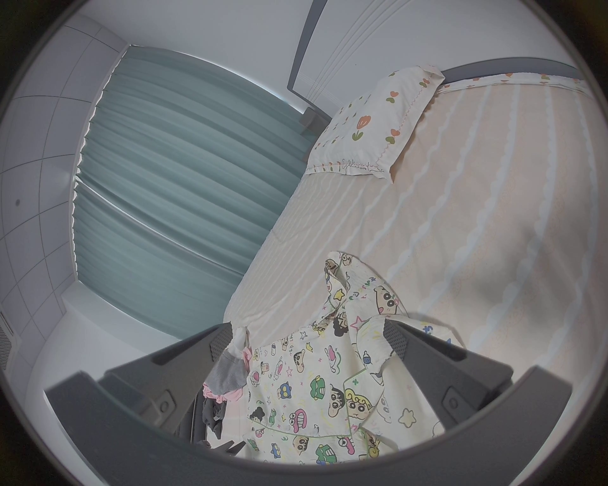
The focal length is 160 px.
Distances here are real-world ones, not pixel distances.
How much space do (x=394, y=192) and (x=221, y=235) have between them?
1532 mm

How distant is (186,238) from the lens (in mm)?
1405

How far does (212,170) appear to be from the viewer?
1237 millimetres

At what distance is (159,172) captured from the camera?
1104 mm

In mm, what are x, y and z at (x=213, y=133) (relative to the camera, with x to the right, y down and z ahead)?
(-764, -922, 1117)

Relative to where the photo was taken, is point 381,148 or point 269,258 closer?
point 381,148

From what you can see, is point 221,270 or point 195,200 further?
point 221,270

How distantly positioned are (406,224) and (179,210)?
171.5cm

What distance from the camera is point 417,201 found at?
0.806ft

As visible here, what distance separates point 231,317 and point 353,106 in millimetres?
1480

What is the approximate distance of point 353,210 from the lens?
409mm

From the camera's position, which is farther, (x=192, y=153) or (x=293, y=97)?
(x=192, y=153)

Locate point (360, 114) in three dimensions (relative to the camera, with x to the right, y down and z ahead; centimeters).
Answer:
(16.3, -37.2, 38.2)

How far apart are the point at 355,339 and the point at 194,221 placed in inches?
64.51

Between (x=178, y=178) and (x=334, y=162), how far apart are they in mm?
1395

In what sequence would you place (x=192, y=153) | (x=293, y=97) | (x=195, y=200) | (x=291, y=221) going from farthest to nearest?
(x=195, y=200)
(x=192, y=153)
(x=293, y=97)
(x=291, y=221)

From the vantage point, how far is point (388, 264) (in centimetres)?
25.1

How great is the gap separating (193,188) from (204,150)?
34.4 centimetres

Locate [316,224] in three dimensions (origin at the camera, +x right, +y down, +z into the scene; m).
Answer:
(0.043, -0.067, 0.571)

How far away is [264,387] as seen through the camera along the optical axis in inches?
14.21

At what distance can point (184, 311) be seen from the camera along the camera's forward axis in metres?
1.742

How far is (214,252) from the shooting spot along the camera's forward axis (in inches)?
60.10

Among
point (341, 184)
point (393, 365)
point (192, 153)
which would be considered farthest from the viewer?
point (192, 153)
